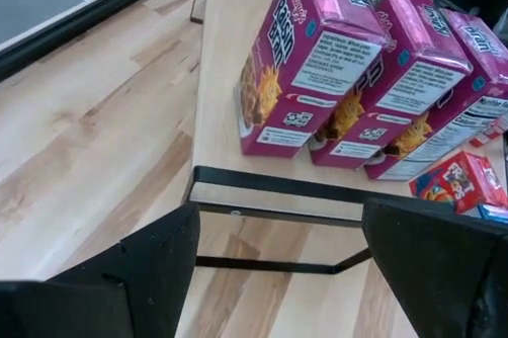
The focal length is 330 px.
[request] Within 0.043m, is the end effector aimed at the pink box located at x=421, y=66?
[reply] No
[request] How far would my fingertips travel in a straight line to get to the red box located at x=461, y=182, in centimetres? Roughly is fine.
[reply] 38cm
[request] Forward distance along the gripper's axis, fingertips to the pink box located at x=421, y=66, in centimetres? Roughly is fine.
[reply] 9cm
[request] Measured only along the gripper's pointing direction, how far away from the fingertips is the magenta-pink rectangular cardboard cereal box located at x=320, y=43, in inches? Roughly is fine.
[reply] 3in
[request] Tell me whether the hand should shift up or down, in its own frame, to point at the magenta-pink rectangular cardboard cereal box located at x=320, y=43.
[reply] Up
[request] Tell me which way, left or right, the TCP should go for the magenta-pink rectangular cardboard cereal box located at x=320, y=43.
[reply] Right
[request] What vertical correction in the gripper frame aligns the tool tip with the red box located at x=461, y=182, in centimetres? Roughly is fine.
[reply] Down by 11cm
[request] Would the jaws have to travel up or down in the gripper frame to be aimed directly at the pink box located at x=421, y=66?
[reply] Up
